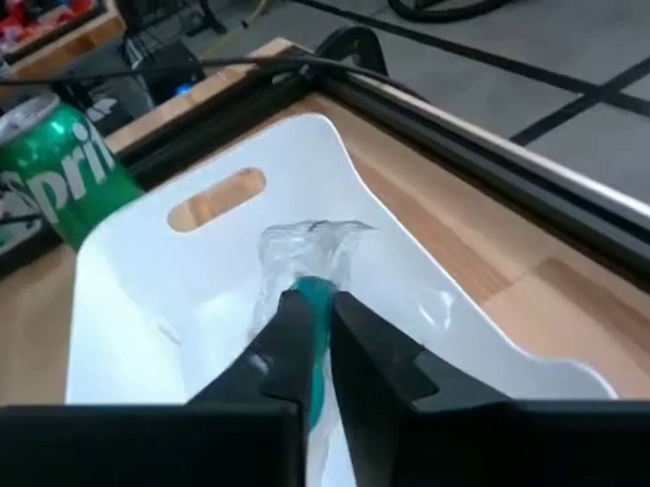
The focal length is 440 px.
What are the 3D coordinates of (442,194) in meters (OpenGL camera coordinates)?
(0.069, 0.029, -0.269)

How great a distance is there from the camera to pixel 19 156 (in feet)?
0.783

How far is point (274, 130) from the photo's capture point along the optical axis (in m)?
0.221

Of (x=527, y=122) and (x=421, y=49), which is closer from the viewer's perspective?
(x=527, y=122)

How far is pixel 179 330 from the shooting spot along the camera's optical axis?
0.247 m

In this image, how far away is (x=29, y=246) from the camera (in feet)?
1.205

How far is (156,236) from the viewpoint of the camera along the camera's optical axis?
224 mm

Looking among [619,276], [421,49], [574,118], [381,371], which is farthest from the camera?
[421,49]

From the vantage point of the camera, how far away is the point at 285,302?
97 millimetres

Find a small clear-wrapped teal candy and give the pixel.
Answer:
[310, 284]

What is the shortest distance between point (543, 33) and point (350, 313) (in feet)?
7.422

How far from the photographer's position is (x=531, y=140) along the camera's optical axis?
151.8 cm

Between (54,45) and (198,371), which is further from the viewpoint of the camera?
(54,45)

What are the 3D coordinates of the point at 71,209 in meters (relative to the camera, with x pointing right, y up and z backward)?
(-0.161, 0.022, -0.264)

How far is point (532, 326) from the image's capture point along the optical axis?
19.6cm

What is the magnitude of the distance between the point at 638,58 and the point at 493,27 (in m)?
0.693

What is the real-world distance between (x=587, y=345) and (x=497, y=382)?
2.76 inches

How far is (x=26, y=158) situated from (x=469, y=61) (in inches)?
81.66

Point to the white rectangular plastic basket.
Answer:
(397, 311)
